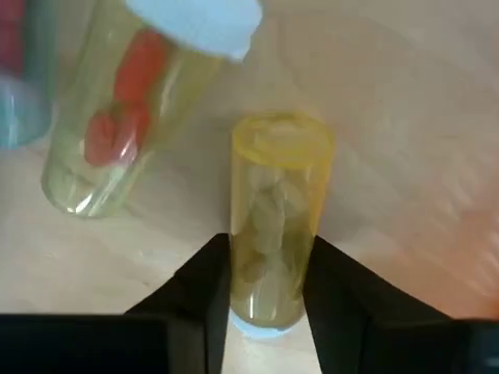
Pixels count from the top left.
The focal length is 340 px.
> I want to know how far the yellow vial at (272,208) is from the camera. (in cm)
9 centimeters
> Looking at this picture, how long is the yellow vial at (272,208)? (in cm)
7 centimeters
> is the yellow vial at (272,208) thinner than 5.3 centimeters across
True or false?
true
